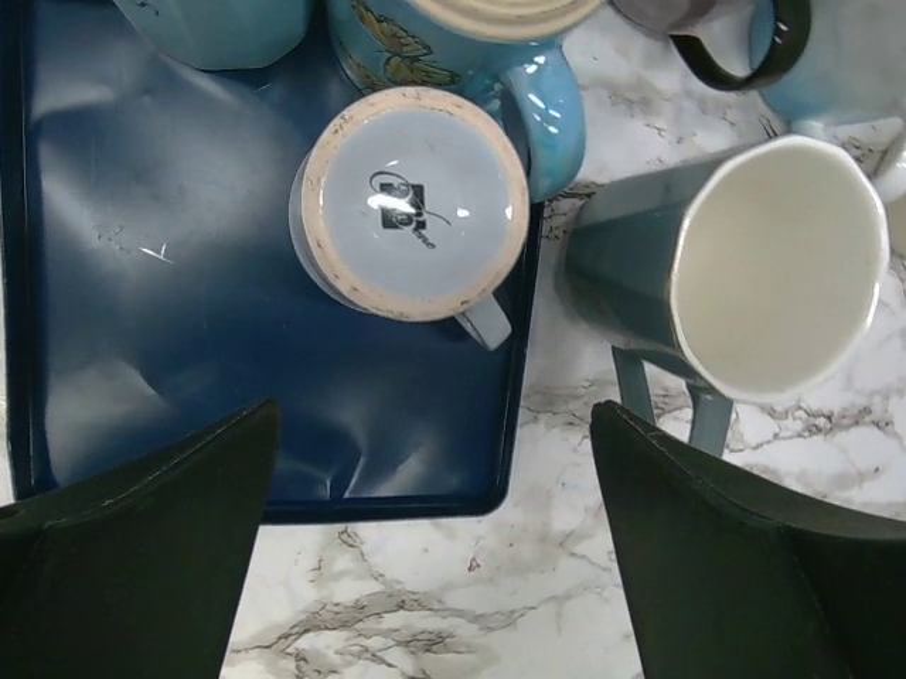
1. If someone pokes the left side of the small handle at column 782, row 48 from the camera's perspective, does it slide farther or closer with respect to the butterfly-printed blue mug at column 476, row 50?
farther
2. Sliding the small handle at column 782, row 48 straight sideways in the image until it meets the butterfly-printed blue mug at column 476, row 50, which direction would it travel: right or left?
left
